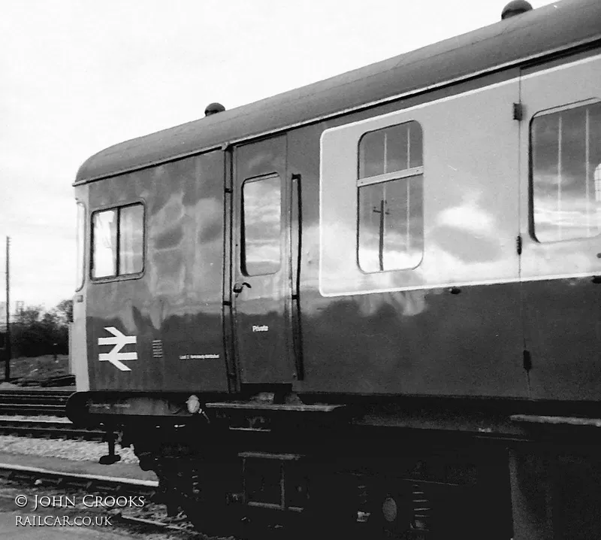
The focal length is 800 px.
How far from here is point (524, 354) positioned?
4.75 metres

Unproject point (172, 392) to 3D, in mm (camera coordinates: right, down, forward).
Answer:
(-1131, 1078, 7098)

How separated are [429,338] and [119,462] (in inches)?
278

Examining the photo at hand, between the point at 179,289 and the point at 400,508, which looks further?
the point at 179,289

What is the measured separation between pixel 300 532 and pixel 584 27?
4324 millimetres

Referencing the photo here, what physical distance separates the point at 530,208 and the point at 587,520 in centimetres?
186

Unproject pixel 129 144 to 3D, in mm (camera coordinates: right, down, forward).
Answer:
(-1708, -1257, 8031)

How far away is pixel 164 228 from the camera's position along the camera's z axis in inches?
286

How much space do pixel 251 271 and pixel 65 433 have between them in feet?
26.7

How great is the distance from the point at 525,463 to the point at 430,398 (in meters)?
0.74

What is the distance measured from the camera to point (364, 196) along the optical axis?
18.9 feet

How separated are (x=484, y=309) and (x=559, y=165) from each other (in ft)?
3.19

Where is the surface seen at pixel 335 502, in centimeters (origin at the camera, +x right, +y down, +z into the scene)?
(27, 180, 625)

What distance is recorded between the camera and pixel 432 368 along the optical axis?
520 centimetres

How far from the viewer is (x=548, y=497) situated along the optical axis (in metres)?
4.83

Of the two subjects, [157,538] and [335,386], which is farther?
[157,538]

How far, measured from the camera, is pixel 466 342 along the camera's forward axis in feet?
16.5

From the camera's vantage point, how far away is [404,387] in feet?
17.6

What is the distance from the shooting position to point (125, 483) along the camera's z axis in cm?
906

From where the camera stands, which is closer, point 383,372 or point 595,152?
point 595,152

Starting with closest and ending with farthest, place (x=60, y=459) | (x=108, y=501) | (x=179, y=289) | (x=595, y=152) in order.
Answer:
(x=595, y=152) → (x=179, y=289) → (x=108, y=501) → (x=60, y=459)

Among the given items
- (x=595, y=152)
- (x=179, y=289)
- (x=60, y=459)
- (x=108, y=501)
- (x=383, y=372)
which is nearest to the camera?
(x=595, y=152)

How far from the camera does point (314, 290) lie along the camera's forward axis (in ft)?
19.7
